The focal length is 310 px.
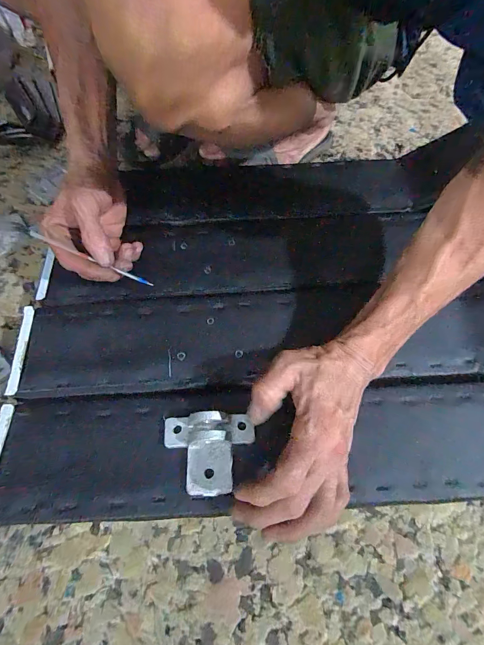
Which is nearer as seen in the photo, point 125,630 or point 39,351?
point 125,630

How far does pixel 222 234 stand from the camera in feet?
1.303

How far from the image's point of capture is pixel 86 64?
1.069 feet

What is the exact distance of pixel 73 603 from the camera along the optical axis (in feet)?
0.885

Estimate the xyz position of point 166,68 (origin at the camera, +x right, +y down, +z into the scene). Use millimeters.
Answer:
(-45, -151, 186)

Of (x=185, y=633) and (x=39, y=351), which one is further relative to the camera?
(x=39, y=351)

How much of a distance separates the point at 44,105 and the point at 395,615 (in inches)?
32.87

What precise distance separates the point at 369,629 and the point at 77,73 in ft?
1.929

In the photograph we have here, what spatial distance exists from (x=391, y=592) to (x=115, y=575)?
0.801ft

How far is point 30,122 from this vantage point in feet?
1.778

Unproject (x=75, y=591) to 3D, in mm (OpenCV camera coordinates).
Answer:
(-145, 235, 273)

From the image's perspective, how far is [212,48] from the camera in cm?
18.2

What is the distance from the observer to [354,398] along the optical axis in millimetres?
254

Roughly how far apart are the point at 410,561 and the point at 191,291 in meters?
0.339

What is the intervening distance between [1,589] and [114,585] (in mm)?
96

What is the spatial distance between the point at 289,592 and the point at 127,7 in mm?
427

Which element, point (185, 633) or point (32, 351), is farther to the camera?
point (32, 351)

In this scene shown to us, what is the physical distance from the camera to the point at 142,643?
0.259m

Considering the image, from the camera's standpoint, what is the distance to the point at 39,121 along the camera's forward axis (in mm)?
547

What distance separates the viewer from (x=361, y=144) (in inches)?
21.94

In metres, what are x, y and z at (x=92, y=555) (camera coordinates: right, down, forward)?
(-0.135, 0.210, 0.283)
